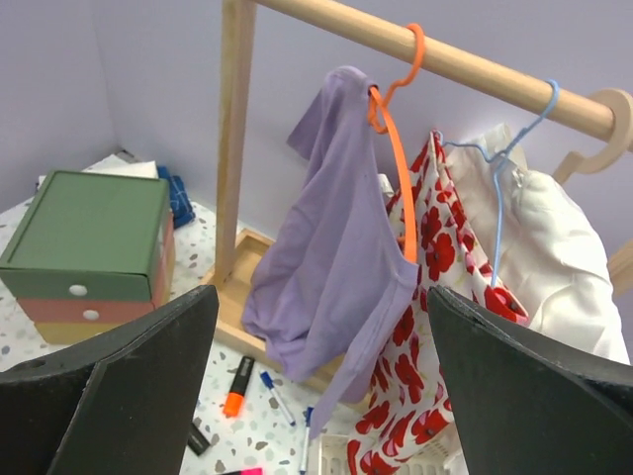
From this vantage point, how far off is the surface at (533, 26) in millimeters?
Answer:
478 mm.
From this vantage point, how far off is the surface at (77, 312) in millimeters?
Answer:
589 mm.
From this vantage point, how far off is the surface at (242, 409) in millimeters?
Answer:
660 mm.
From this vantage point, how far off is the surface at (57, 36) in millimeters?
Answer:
766 mm.
